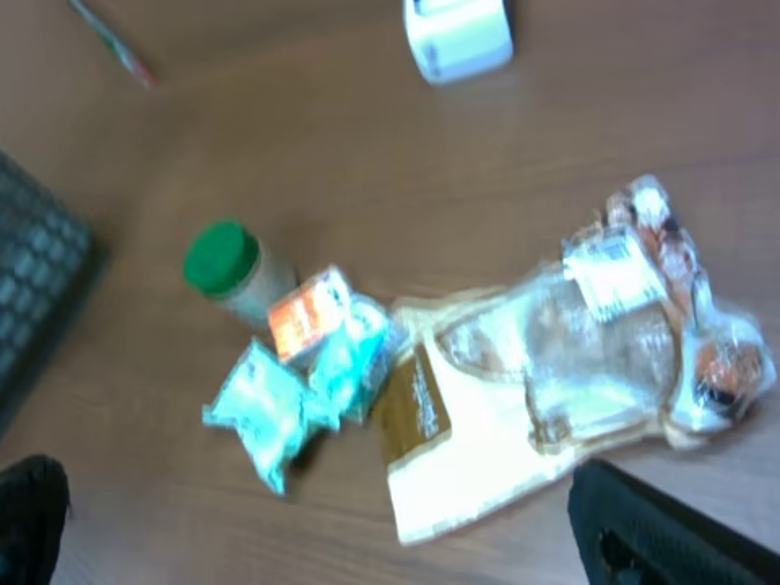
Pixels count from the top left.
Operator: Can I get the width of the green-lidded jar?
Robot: 0.061 metres
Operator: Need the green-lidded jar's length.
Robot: 0.086 metres
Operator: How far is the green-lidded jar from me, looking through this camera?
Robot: 0.421 metres
